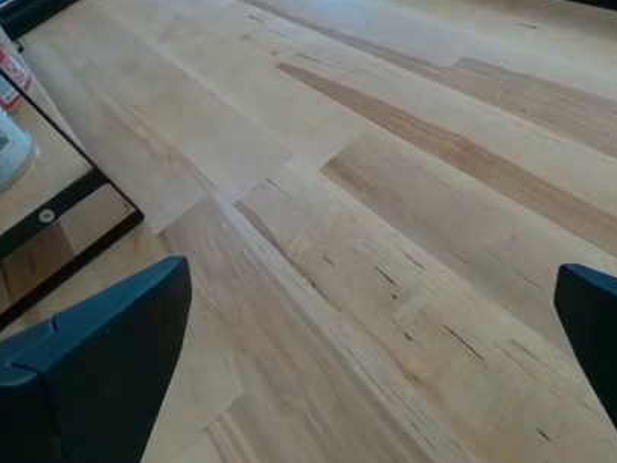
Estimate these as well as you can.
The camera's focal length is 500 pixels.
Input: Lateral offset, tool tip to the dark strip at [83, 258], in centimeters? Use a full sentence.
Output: The lateral offset of the dark strip at [83, 258] from the gripper fingertips is 16.0 centimeters left.
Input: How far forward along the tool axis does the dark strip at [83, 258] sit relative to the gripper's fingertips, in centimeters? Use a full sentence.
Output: The axial distance from the jaws to the dark strip at [83, 258] is 16.5 centimeters.
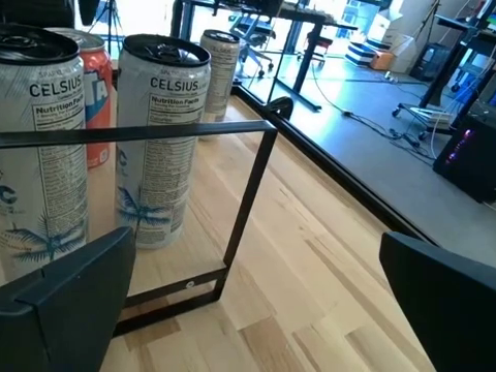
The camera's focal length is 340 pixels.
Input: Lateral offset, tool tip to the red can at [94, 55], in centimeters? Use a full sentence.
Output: The lateral offset of the red can at [94, 55] from the gripper fingertips is 12.8 centimeters left.
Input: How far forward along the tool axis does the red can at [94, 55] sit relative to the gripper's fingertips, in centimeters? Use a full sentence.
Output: The axial distance from the jaws to the red can at [94, 55] is 20.6 centimeters.
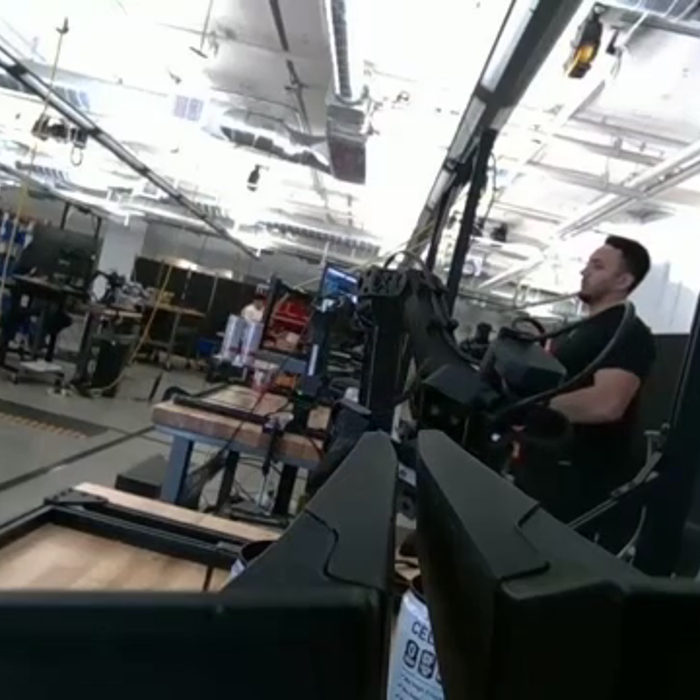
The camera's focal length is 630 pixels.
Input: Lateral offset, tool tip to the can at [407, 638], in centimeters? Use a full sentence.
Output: The lateral offset of the can at [407, 638] from the gripper fingertips is 1.7 centimeters right.
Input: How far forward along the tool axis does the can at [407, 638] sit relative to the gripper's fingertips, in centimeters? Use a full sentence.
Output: The axial distance from the jaws to the can at [407, 638] is 12.4 centimeters.
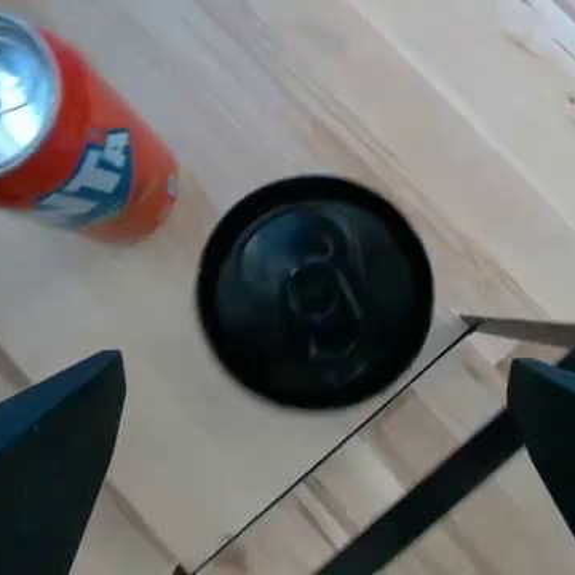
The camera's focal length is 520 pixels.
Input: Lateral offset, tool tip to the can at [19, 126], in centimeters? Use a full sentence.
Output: The lateral offset of the can at [19, 126] from the gripper fingertips is 9.4 centimeters left.
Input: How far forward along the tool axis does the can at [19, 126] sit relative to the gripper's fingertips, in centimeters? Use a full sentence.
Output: The axial distance from the jaws to the can at [19, 126] is 7.9 centimeters.
